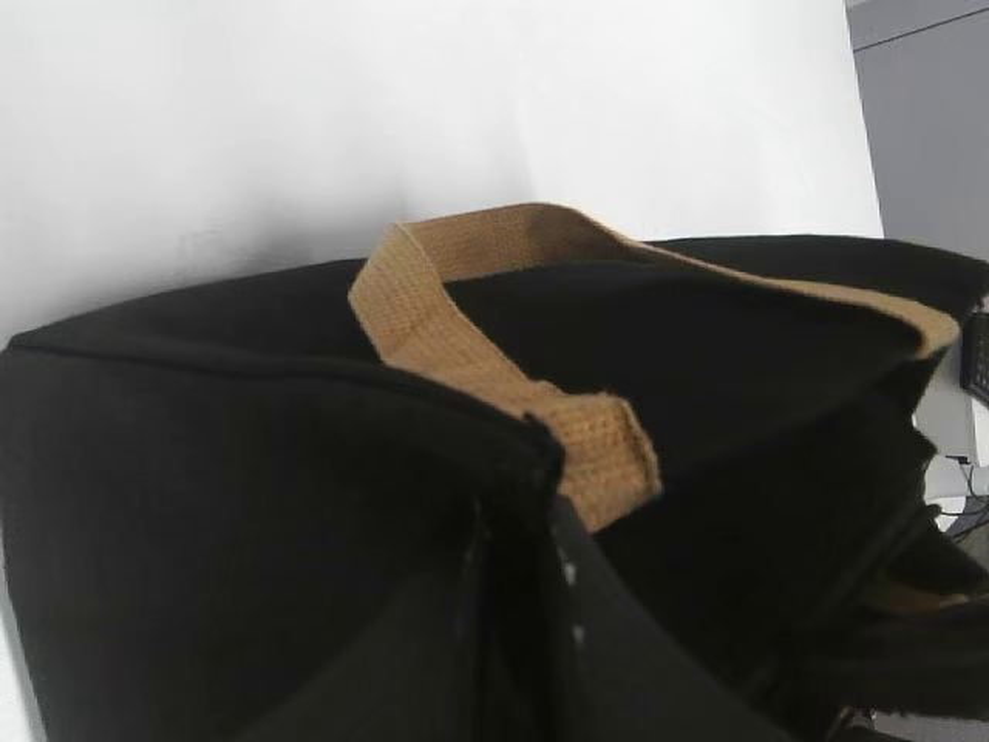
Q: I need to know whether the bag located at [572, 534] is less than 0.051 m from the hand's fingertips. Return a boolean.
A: true
